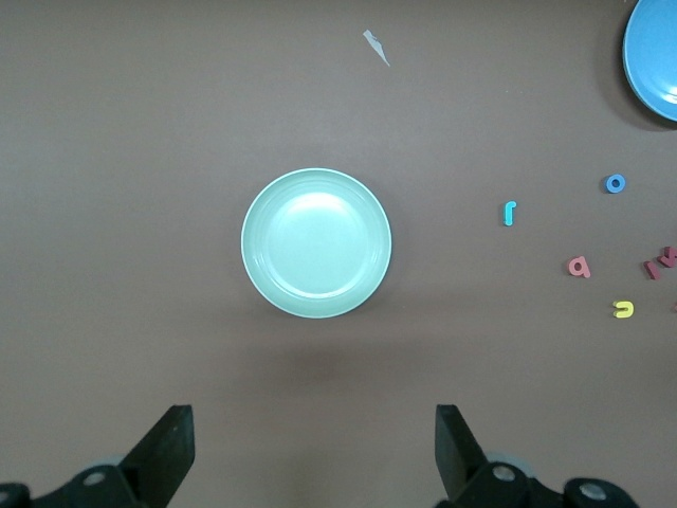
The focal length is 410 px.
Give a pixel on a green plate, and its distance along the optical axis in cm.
<316, 241>, 55.6 cm

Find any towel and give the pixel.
I don't see any towel in this image.

